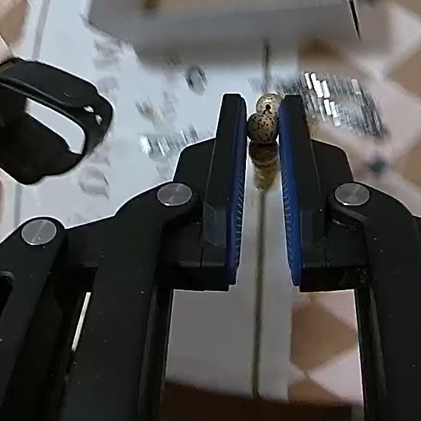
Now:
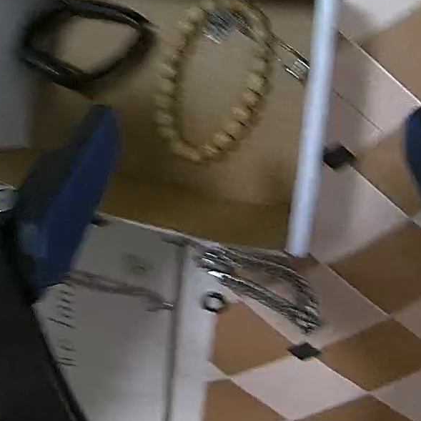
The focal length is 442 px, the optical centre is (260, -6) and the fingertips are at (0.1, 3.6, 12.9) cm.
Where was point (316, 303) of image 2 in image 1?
[379, 114]
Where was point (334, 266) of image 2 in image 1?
[385, 75]
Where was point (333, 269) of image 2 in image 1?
[385, 79]
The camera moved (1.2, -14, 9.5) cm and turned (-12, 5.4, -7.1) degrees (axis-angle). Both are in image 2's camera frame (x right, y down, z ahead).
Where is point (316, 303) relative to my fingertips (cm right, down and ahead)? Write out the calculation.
Match in image 1: (379, 114)
Lens distortion: too large to triangulate
Estimated depth ≈ 19.4 cm
Right of the camera ≈ 3.0 cm
Down from the camera ≈ 16.7 cm
Offset = (right, down, depth) - fingertips = (3.0, 16.7, 19.4) - (0.1, 3.6, 12.9) = (2.9, 13.1, 6.5) cm
Between the fingers? no
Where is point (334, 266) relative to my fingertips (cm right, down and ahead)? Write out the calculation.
Match in image 1: (385, 75)
Lens distortion: too large to triangulate
Estimated depth ≈ 19.8 cm
Right of the camera ≈ 3.9 cm
Down from the camera ≈ 14.3 cm
Offset = (right, down, depth) - fingertips = (3.9, 14.3, 19.8) - (0.1, 3.6, 12.9) = (3.8, 10.7, 6.9) cm
Between the fingers? no
